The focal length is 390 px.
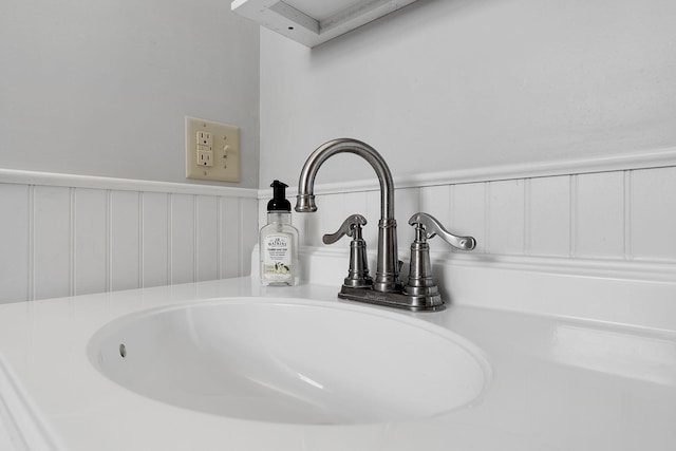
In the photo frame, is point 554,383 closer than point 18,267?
Yes

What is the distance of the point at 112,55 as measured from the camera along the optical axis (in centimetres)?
79

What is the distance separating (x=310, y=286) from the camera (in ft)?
2.63

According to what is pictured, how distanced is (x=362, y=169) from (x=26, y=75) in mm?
622

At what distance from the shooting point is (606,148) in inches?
20.6

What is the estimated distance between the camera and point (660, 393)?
0.29 meters

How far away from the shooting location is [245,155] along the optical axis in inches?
39.5

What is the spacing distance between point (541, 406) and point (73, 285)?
0.78m

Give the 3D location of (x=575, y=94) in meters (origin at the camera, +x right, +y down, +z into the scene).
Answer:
(0.33, -0.18, 0.55)

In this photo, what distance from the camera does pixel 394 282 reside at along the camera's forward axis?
0.62 m

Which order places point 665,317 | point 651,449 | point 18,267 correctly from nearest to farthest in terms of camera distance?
point 651,449, point 665,317, point 18,267

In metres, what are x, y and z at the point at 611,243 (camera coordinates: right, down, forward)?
(0.36, 0.02, 0.51)

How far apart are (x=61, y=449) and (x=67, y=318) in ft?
1.32

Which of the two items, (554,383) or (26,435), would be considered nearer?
(26,435)

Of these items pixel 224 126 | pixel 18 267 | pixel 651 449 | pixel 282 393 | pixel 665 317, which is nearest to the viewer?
pixel 651 449

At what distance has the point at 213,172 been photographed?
93cm

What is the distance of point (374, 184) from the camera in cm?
76

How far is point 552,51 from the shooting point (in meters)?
0.57

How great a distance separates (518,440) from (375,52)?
731 mm

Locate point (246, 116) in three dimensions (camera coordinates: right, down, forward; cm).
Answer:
(-23, -28, 101)

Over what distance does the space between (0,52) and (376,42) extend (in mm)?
659

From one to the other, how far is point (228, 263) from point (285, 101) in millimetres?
418

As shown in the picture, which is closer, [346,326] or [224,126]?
[346,326]
